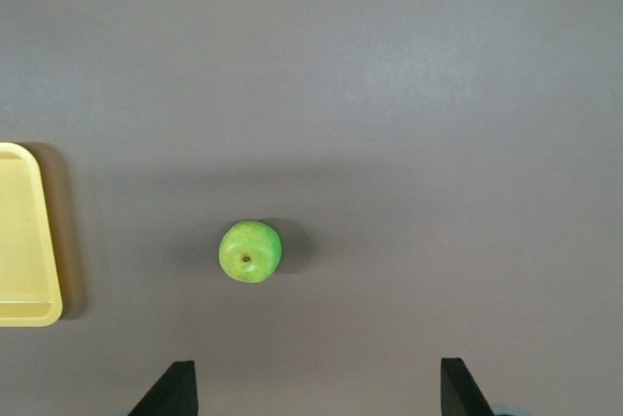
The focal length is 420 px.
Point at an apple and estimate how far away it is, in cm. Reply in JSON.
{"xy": [249, 252], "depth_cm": 52.7}
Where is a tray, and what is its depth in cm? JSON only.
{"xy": [22, 312], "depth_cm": 60.3}
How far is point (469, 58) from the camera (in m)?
0.53
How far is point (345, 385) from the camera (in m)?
0.65
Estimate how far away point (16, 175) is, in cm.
56.9
